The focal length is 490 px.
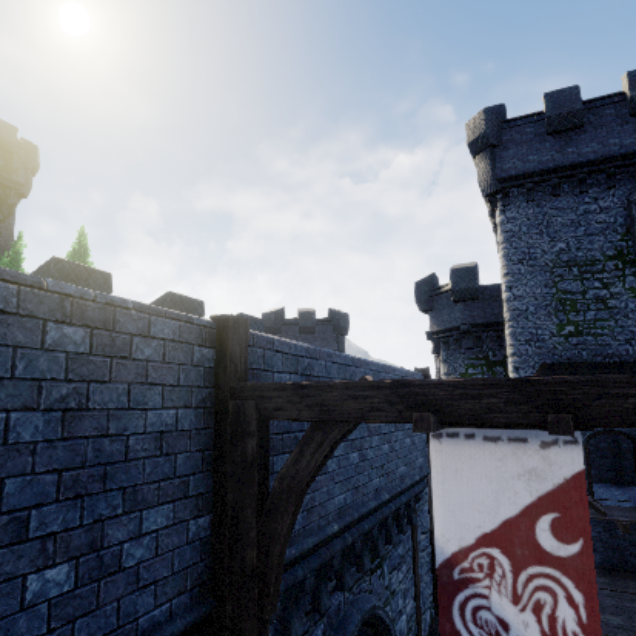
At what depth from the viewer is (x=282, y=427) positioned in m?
5.91

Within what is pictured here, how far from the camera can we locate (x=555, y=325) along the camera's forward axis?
22.2 meters

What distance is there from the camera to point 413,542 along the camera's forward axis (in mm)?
13156

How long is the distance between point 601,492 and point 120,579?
82.2 feet

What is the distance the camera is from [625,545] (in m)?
20.0

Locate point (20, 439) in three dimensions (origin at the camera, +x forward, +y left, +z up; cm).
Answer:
(273, 176, -72)

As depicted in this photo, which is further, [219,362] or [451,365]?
[451,365]

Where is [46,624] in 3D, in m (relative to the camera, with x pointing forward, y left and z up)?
(2.79, 1.63, -1.84)

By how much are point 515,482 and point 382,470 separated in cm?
581

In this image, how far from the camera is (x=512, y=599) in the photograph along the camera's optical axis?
153 inches

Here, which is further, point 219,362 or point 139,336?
point 219,362

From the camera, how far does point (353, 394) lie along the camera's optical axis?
407cm

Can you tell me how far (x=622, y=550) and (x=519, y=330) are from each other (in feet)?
29.9

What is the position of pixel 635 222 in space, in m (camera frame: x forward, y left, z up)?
(21.56, -12.74, 3.88)

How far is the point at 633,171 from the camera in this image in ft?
72.1

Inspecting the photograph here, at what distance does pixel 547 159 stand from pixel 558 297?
618 centimetres

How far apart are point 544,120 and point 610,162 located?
334cm

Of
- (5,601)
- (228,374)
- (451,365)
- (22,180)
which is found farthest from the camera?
(22,180)

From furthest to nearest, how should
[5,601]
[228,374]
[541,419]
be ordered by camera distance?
[228,374] → [541,419] → [5,601]

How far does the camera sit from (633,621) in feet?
50.1

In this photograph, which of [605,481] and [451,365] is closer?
[605,481]

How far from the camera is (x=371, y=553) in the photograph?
397 inches

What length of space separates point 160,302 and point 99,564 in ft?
26.2
